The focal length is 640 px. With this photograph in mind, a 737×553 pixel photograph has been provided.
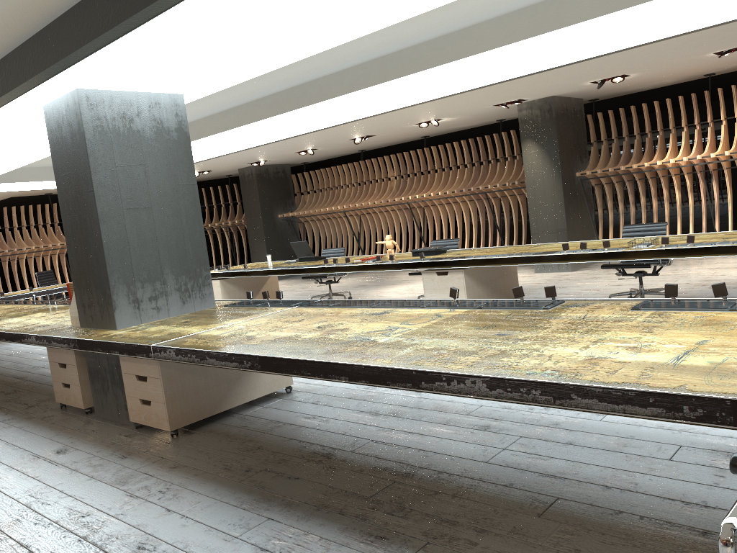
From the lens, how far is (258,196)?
49.4 ft

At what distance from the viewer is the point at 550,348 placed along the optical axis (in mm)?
2575

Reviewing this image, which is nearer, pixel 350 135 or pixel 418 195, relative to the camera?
pixel 350 135

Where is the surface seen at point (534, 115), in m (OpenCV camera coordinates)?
(2.64, -2.39, 10.17)

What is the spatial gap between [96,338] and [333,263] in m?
4.11

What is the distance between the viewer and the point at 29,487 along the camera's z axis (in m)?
3.84

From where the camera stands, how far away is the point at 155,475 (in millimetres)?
3773

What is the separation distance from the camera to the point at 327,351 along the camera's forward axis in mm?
3058

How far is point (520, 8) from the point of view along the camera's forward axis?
490cm

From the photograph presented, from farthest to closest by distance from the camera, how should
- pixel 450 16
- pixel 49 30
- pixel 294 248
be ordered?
pixel 294 248, pixel 450 16, pixel 49 30

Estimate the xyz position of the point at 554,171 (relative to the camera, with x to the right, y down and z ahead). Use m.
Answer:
(2.94, -1.49, 10.09)

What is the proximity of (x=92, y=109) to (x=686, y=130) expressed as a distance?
29.0 feet

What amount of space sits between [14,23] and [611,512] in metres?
4.19

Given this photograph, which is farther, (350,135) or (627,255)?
(350,135)

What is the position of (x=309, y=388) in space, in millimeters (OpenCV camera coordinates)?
(-489, 1012, 5256)

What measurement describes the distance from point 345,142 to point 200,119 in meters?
5.21

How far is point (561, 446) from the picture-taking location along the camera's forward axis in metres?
3.42

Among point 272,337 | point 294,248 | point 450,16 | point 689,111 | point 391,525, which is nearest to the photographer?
point 391,525

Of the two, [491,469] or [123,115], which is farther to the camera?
[123,115]

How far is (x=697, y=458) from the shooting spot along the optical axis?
308 cm

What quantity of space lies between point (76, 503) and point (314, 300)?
7.07ft

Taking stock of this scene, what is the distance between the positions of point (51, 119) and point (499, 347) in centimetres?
407

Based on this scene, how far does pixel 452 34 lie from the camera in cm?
535
